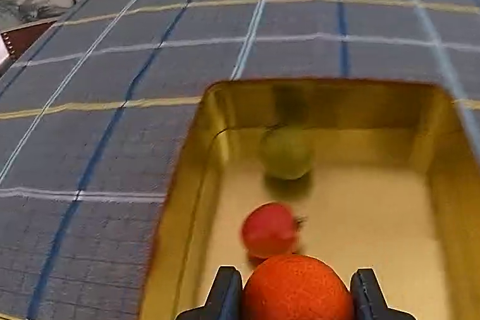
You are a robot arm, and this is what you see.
I need to know whether the green fruit at [286, 152] is narrow enough for fingers that open to 2 cm. Is it? Reply YES or NO.
=> NO.
In the wrist camera's frame, what's the left/right, up/down and forward/back translation from the orange at [297, 318] to the green fruit at [286, 152]? A rough figure will do.
=> Left 1 cm, up 5 cm and forward 15 cm.
As the camera sees it, how much left or right, up or down, and forward or back does the orange at [297, 318] need to travel to get to the small red tomato at [269, 233]? A rough figure will do.
=> Left 1 cm, up 1 cm and forward 12 cm.
